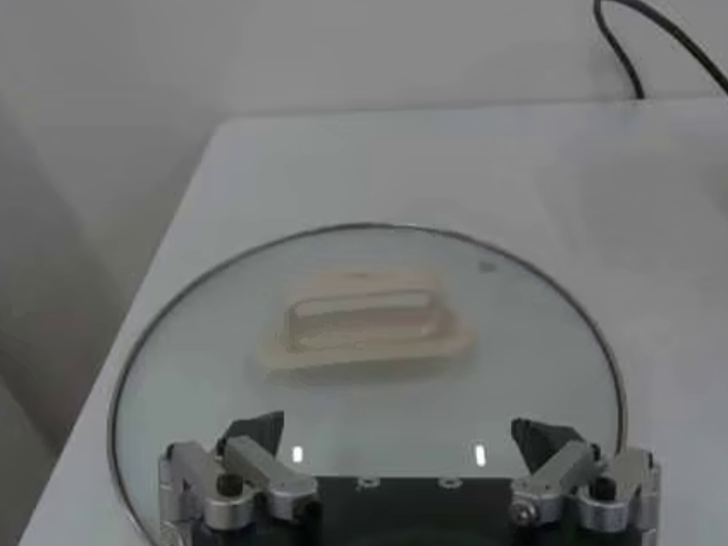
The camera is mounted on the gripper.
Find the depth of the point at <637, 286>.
38.0 cm.
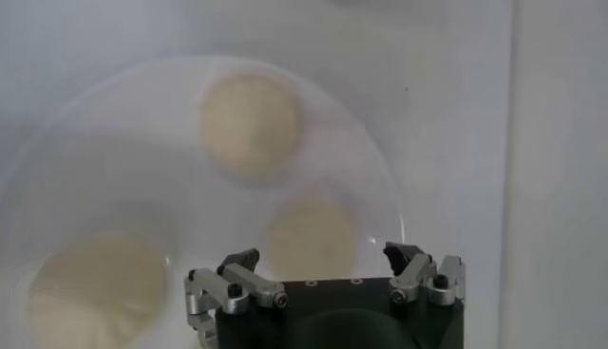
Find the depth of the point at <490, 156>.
38.5 cm.
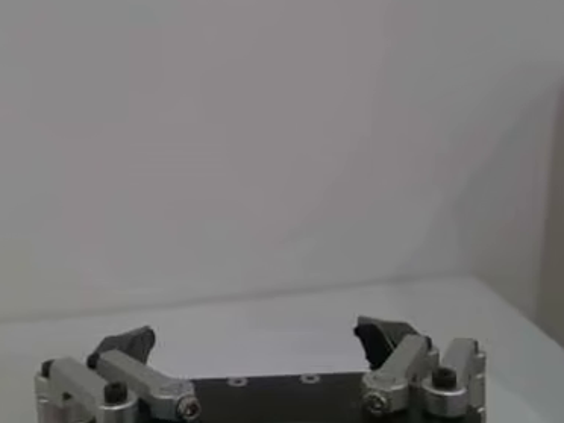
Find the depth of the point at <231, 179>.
55.5 cm.
